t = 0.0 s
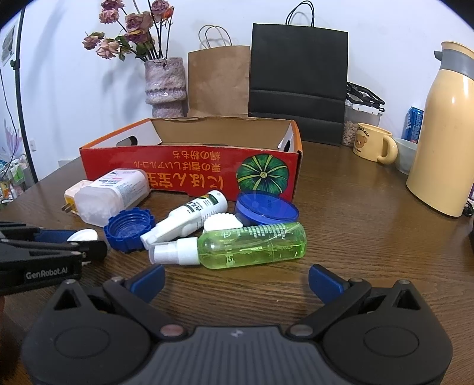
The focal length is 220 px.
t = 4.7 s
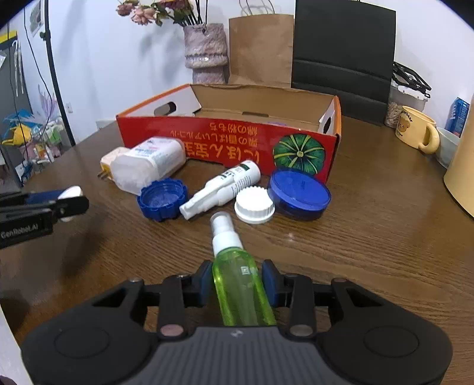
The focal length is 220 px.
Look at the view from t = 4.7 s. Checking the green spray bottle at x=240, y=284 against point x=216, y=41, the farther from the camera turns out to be point x=216, y=41.
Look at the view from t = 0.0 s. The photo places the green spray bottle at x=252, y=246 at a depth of 17.4cm.
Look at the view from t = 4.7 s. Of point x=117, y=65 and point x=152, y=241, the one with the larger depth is point x=117, y=65.
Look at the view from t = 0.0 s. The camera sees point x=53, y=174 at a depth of 39.6cm.
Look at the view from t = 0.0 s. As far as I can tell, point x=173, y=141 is 48.8cm from the camera.
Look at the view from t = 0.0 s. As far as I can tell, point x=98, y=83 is 70.5cm from the camera.
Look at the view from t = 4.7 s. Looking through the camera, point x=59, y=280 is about 16.4cm away.
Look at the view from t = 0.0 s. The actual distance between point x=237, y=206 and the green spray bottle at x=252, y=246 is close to 5.9cm.
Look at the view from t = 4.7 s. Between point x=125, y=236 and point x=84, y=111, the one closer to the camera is point x=125, y=236.
